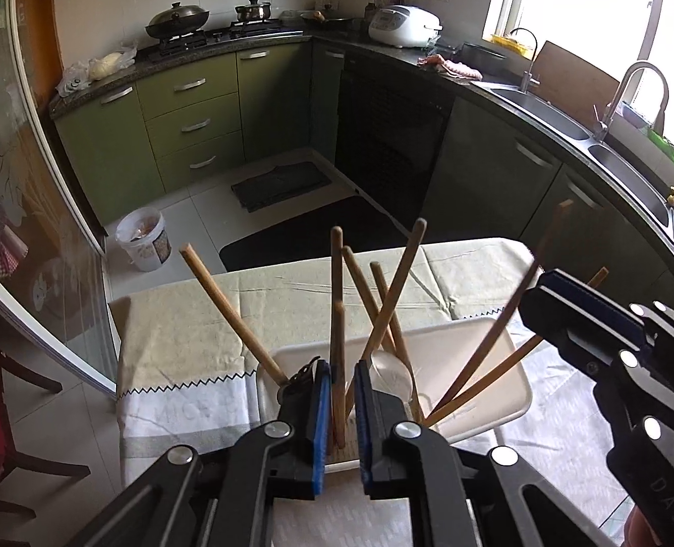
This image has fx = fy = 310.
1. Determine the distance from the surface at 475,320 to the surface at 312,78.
1621 mm
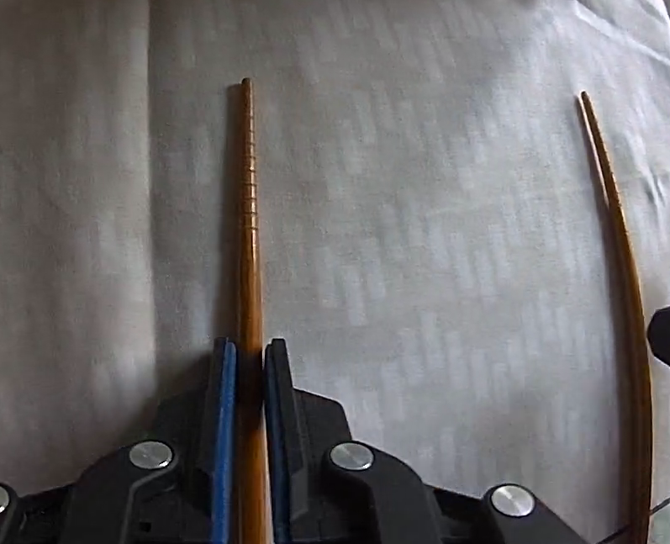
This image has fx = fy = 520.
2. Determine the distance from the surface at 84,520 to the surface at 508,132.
156 mm
